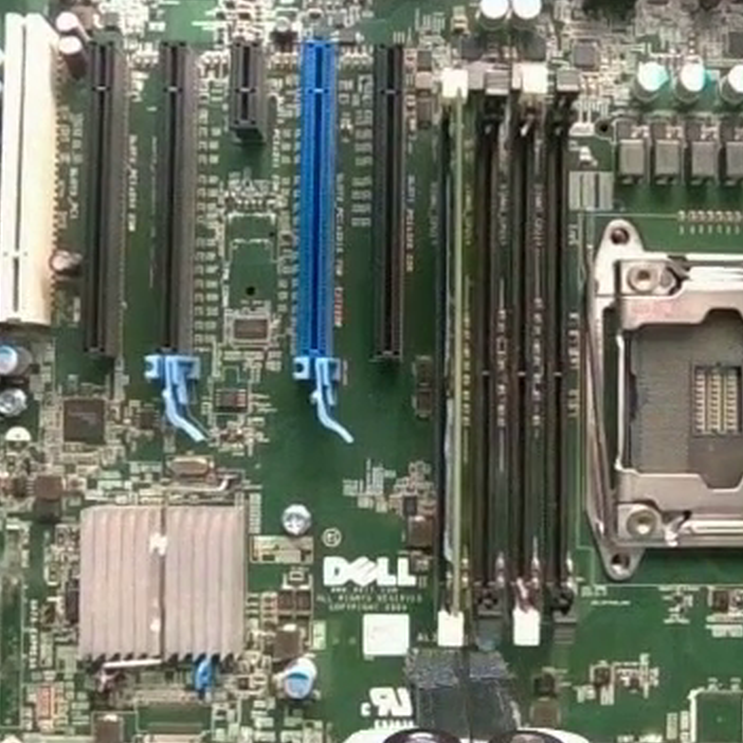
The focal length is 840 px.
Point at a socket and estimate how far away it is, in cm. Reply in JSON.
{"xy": [714, 390], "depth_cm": 24.0}
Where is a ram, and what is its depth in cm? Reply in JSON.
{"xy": [451, 360], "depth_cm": 22.8}
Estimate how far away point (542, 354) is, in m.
0.24
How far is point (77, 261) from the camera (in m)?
0.23
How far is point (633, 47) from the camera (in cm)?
24.6
